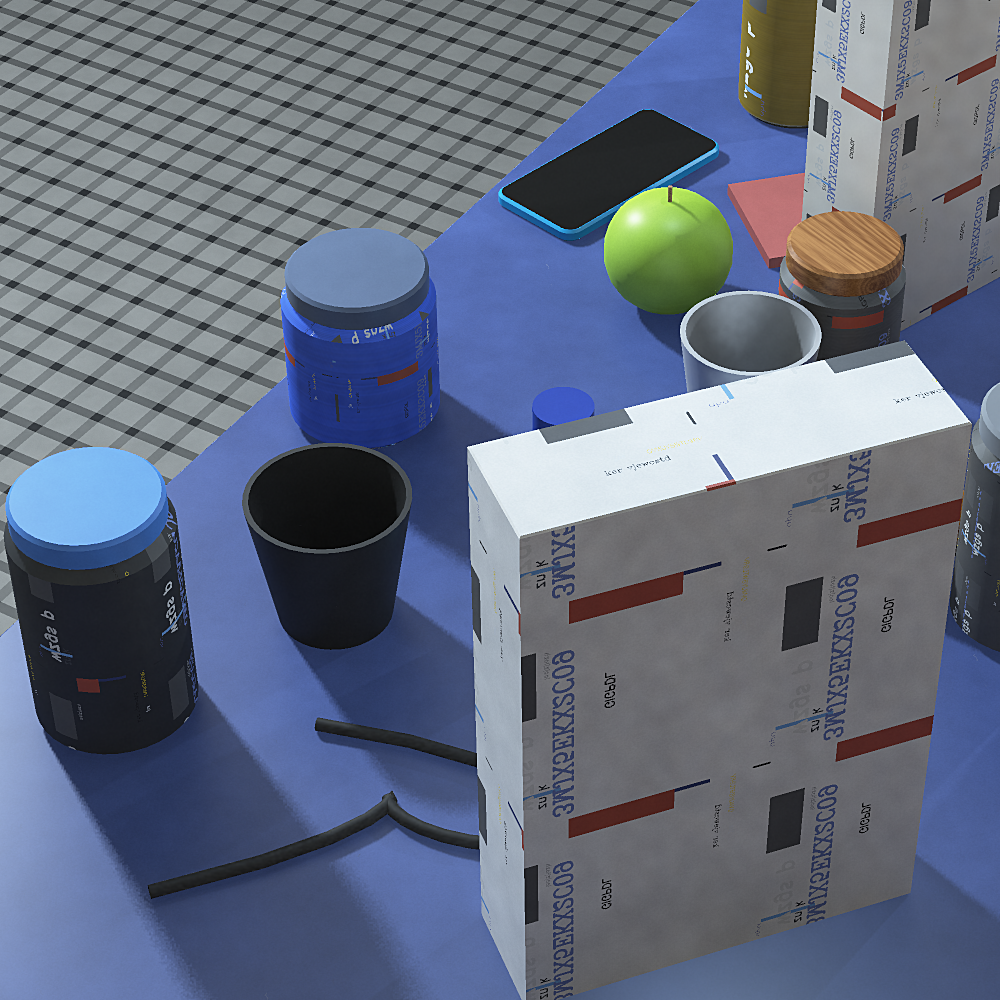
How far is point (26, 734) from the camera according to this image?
128.5cm

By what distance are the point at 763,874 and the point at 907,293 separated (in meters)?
0.473

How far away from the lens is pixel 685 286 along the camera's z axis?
1.500 metres

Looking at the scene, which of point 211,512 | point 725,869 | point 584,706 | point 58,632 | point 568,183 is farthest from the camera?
point 568,183

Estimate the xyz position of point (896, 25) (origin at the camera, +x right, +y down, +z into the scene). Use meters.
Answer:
(0.209, -0.250, 1.369)

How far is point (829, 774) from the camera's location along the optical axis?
1.122 meters

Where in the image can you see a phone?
[607, 173]

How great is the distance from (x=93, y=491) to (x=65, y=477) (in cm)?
1.8

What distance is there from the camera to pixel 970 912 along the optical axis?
3.900 ft

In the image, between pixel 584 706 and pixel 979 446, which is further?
pixel 979 446

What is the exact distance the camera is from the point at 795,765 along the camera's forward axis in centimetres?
111.0

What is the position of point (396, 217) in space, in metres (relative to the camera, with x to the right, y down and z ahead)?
(-0.113, -0.308, 2.833)

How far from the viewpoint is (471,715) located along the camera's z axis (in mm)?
1290

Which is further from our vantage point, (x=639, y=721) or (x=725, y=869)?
(x=725, y=869)

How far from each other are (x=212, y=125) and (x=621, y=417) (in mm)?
2033

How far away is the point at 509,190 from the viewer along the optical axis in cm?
162.8

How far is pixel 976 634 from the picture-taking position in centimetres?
131.3

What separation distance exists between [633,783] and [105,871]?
28.2cm
